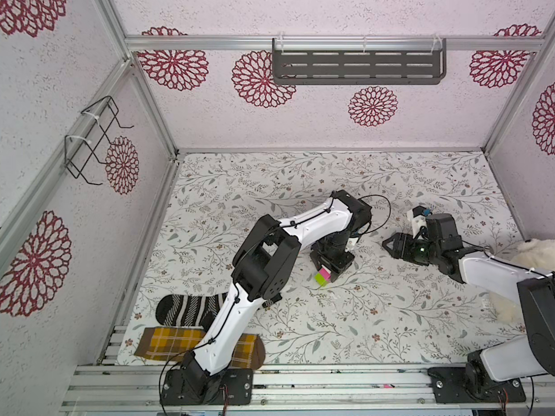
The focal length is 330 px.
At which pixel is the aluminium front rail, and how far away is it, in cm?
(129, 389), 76.7 cm
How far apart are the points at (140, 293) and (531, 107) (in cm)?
128.1
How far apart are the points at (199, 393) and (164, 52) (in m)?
0.892
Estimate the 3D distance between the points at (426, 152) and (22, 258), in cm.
117.7
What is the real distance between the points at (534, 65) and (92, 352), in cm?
145.0
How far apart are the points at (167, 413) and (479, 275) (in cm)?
70.3
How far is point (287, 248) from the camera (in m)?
0.567
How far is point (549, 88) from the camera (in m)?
0.973
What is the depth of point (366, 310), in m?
0.873
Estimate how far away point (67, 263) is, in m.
0.761
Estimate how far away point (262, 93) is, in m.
1.105
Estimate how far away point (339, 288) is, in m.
0.908
